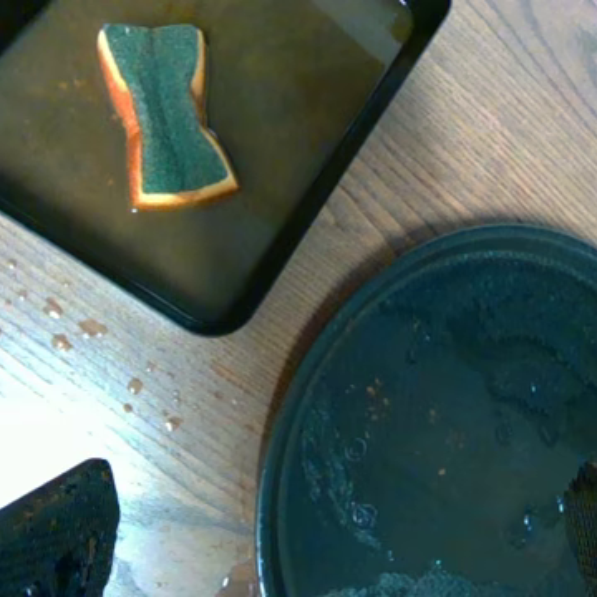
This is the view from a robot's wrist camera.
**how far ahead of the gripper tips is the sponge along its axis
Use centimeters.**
22.9cm.

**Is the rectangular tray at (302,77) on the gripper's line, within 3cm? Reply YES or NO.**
NO

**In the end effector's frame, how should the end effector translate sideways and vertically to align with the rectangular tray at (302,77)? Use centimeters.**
Move the gripper 2.5cm left and 5.0cm up.

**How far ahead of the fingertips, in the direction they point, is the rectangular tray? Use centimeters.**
About 29.0cm, forward only.

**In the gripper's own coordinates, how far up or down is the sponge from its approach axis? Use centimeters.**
Estimate: 6.2cm up.

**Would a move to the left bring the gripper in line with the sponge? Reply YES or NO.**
YES

